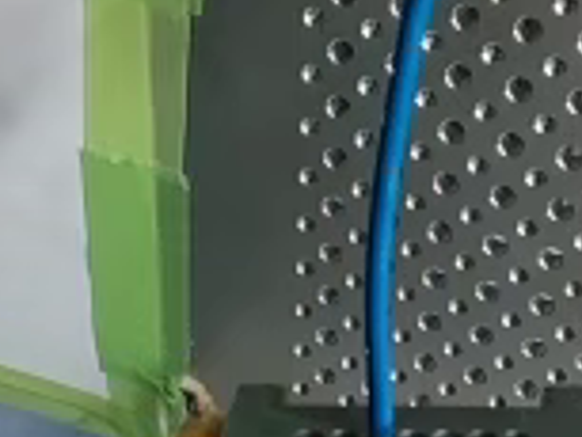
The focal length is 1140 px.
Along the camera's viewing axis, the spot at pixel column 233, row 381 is 0.476 metres out.
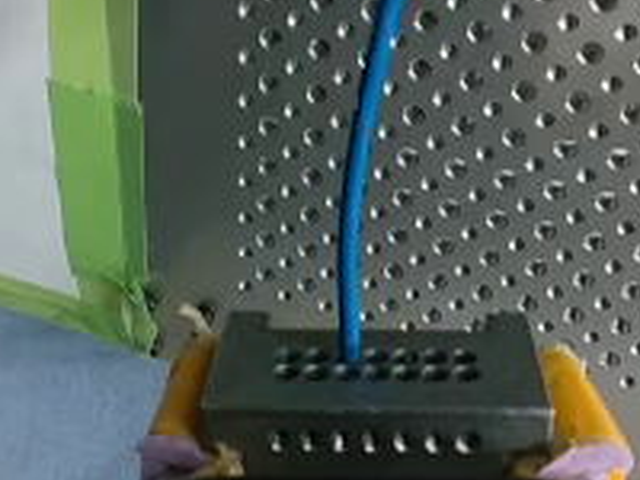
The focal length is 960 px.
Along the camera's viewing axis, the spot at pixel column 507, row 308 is 0.419 metres out.
